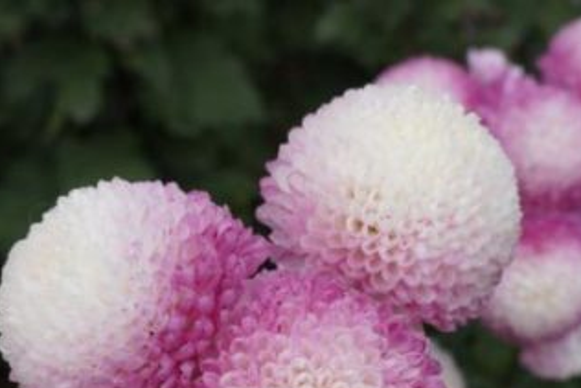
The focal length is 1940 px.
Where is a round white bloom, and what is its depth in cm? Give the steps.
Position in the image: (398, 201)
Opposite edges: (284, 146), (512, 254)
Size in the image = √((512 − 284)² + (254 − 146)²) = 252 px
True size ≈ 4.1 cm
Distance from the camera = focal length × true size ÷ size in the image = 1940 × 4.1 ÷ 252 = 31.6 cm
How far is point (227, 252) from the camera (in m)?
0.303
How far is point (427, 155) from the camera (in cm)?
30.9
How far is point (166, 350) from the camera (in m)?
0.296
